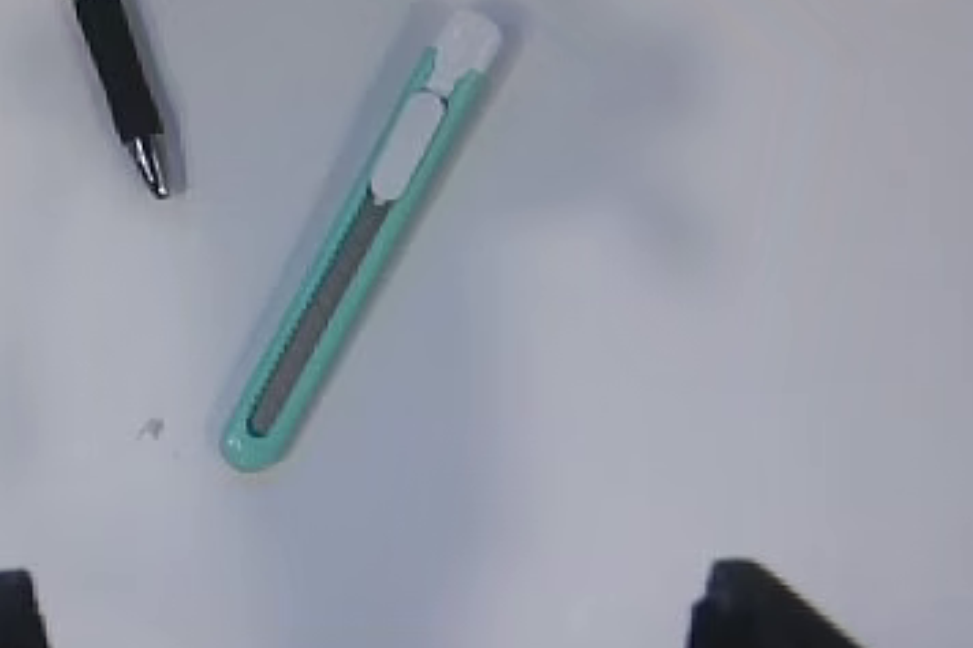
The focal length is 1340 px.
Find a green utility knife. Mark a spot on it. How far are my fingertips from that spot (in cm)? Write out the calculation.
Where the fingertips would meet: at (359, 604), depth ≈ 12.1 cm
Green utility knife: at (381, 209), depth ≈ 33.1 cm
Ahead = object depth − fingertip depth = 33.1 − 12.1 = 21.0 cm
Right of the fingertips ≈ 0.3 cm
Down from the fingertips ≈ -5.4 cm
Total distance = √(ahead² + right² + down²) = √(21.0² + 0.3² + (-5.4)²) = 21.7 cm
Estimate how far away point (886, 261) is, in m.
0.324
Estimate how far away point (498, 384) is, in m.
0.338
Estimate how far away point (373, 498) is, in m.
0.344
